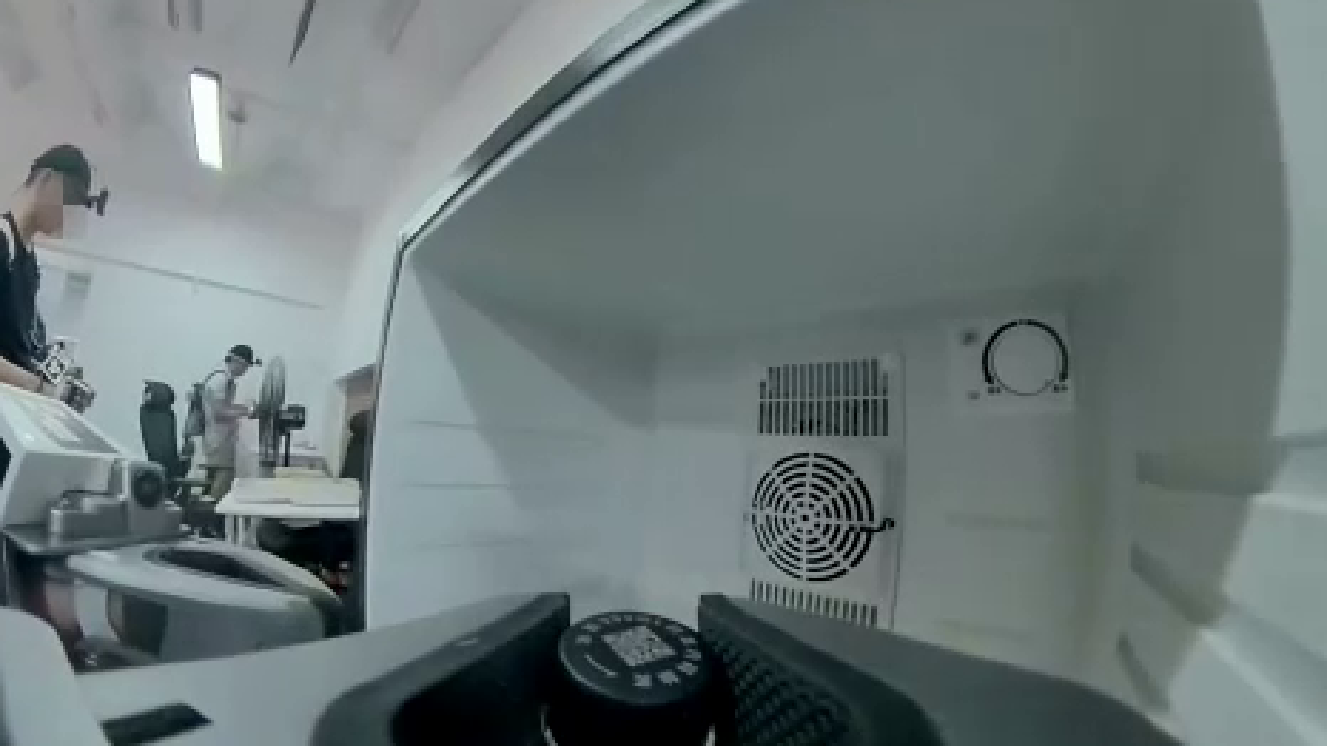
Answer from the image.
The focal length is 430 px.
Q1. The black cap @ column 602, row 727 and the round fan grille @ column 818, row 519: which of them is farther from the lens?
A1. the round fan grille

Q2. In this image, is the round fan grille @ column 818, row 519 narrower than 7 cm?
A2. no

